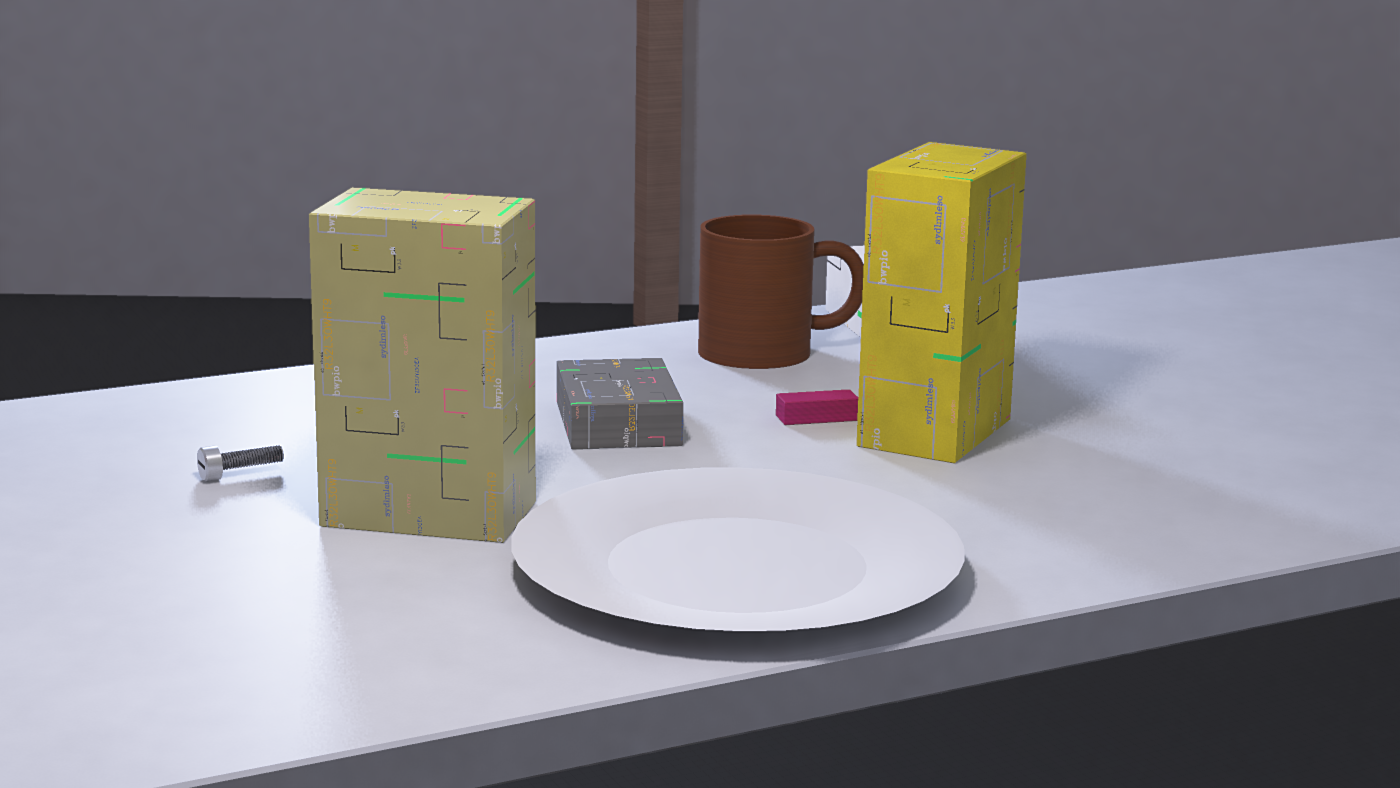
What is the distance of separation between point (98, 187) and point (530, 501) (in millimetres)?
3292

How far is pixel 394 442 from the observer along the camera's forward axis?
1.176 meters

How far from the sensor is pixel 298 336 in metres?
4.135

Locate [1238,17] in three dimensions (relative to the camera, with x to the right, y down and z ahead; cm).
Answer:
(99.0, -69.2, 423.9)

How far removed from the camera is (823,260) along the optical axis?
14.339 ft

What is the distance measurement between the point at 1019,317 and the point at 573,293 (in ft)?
9.220

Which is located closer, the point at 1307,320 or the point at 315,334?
the point at 315,334

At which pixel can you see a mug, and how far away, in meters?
(764, 290), 1.471 meters

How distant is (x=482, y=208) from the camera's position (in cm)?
116.5

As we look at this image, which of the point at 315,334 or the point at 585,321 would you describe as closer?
the point at 315,334

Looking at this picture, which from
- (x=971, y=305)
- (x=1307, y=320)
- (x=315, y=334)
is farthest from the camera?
(x=1307, y=320)

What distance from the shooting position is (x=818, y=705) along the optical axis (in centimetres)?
105.4

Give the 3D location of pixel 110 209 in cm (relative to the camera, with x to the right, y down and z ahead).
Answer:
(-110.8, -34.7, 433.3)

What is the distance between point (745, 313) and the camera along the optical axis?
147.6 cm

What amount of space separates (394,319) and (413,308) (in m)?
0.012

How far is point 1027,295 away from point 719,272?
30.2 cm

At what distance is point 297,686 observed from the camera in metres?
1.010

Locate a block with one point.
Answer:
[817,407]

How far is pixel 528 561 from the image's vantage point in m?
1.117
